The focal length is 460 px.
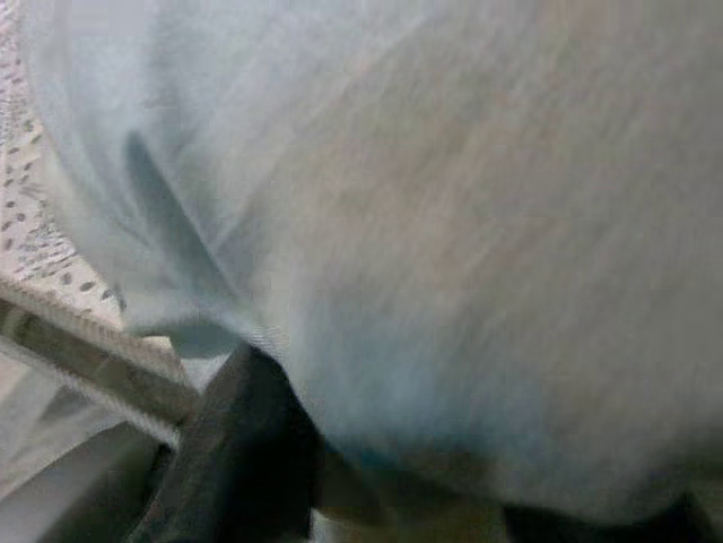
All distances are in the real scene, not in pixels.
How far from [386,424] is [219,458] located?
0.82 inches

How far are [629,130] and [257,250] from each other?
0.161ft

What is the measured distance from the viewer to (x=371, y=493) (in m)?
0.073

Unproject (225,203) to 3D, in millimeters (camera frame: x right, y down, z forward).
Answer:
(-18, -9, 61)

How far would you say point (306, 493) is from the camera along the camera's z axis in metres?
0.066

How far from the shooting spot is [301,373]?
0.060 metres

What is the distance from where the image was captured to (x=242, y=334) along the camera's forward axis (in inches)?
2.76

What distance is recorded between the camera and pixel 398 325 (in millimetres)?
53

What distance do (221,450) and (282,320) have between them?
0.017 meters

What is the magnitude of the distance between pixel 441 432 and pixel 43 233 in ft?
0.920

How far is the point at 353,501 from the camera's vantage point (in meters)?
0.076

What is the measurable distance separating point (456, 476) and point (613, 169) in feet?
0.143

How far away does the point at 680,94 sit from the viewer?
2.04 inches

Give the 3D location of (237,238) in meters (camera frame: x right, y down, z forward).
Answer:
(-0.017, -0.004, 0.062)

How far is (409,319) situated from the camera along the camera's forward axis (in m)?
0.053

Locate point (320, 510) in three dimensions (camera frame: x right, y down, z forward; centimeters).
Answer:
(-0.7, 4.2, 8.1)

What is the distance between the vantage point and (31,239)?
260 millimetres
